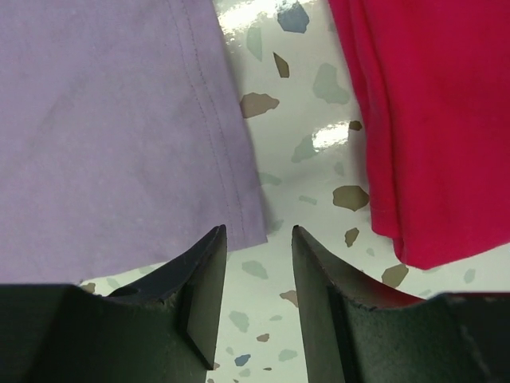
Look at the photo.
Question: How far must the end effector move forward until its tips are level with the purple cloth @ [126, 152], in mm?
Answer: 45

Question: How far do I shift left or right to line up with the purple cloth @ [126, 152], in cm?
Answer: left by 7.2

